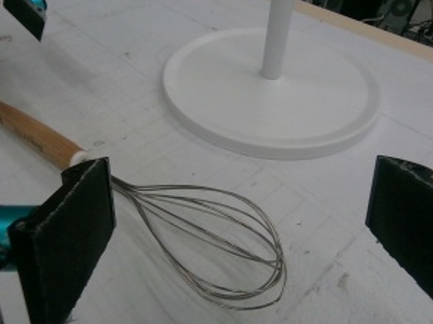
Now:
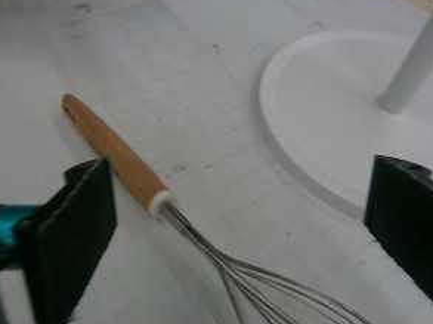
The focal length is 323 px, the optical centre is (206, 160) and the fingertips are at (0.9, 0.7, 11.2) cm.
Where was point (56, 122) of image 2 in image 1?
out of view
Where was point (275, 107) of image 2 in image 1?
[177, 87]
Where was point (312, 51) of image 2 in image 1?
[206, 46]
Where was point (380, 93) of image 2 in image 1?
[260, 67]
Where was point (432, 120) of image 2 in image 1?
[302, 82]
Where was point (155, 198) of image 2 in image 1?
[74, 157]
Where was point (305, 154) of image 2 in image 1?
[203, 116]
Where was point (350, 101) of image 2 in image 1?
[238, 76]
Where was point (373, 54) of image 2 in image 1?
[254, 43]
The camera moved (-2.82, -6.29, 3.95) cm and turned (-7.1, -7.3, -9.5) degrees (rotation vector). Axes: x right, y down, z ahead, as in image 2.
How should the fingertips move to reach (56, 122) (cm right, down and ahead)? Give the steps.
Match in image 1: out of view, so can't triangulate
Estimated depth ≈ 24.5 cm
Right of the camera = (x − centre x) × depth ÷ focal length = (56 − 206) × 24.5 ÷ 323 = -11.4 cm
Down from the camera = (y − centre y) × depth ÷ focal length = (122 − 160) × 24.5 ÷ 323 = -2.9 cm
From the fingertips = (right, down, depth) − fingertips = (-11.4, -2.9, 24.5) − (0.9, 0.7, 11.2) = (-12.3, -3.6, 13.3) cm
Between the fingers? no
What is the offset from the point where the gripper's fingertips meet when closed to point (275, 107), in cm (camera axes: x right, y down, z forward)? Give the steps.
Match in image 1: (177, 87)
Lens distortion: small
Corrected for the turn = (177, 87) rotated by (7.1, 7.3, 9.5) degrees = (234, 43)
Disparity in y = 43 − 107 = -64 px
Pixels from centre = 43 − 160 = -117 px
Depth = (focal length × move down − pixels from centre × move ahead) ÷ disparity = (323 × (-6.29) − (-117) × 3.95) ÷ (-64) = (-2031.67 − (-462.15)) ÷ (-64) = -1569.52 ÷ (-64) = 24.5 cm
Right of the camera = (x − centre x) × depth ÷ focal length = (275 − 206) × 24.5 ÷ 323 = 5.2 cm
Down from the camera = (y − centre y) × depth ÷ focal length = (107 − 160) × 24.5 ÷ 323 = -4.0 cm
From the fingertips = (right, down, depth) − fingertips = (5.2, -4.0, 24.5) − (0.9, 0.7, 11.2) = (4.3, -4.7, 13.3) cm
Between the fingers? no
